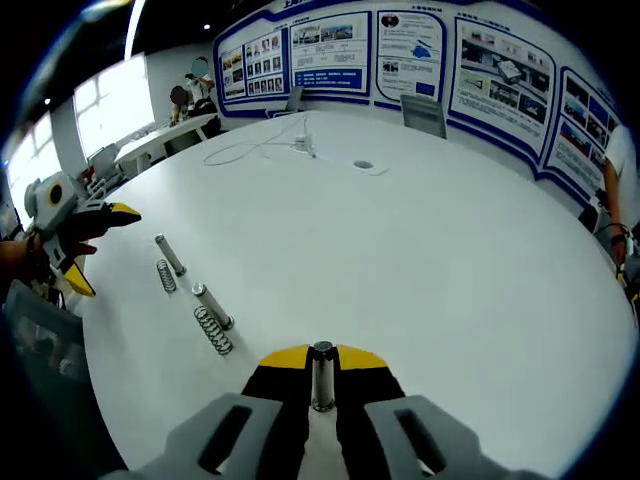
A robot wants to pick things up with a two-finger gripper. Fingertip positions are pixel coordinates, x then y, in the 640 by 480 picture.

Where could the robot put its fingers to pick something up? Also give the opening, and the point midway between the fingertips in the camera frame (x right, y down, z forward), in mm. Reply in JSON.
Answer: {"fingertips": [[192, 300], [239, 317]], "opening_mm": 52, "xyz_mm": [-92, 51, 154]}

